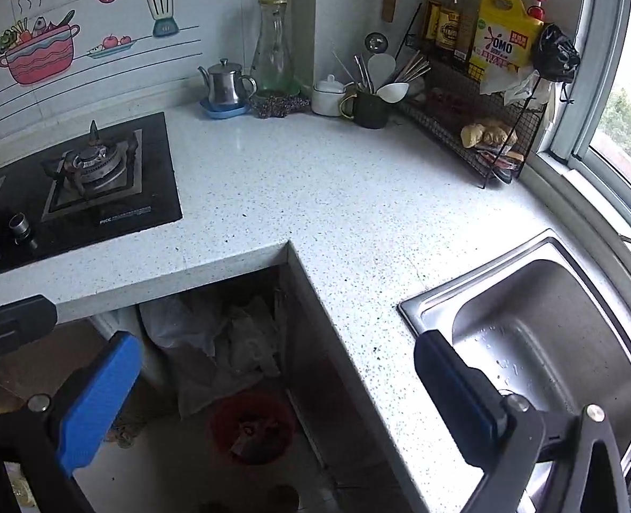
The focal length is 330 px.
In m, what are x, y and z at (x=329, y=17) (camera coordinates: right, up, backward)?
(0.047, 0.536, -0.594)

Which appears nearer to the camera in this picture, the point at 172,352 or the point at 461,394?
the point at 461,394

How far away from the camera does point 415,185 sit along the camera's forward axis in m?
0.560

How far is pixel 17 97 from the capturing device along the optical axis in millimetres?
477

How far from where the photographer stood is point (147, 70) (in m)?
0.625

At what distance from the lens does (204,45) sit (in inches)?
25.45

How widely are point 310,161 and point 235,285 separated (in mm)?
404

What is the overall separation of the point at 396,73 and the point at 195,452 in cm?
121.3

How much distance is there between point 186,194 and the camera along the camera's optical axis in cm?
49.6

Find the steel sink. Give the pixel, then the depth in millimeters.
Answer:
(543,329), 533 millimeters

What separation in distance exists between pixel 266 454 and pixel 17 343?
0.945 meters

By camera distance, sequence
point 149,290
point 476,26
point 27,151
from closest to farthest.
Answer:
point 149,290 < point 476,26 < point 27,151

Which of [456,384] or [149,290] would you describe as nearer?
[456,384]

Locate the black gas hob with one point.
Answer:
(105, 179)

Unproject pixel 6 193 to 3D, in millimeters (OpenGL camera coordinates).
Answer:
(-667, 129, -460)

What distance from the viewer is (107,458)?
2.573ft

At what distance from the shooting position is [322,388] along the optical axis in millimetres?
590

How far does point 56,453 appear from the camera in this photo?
1.82 inches

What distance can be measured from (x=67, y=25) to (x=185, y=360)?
2.963 ft
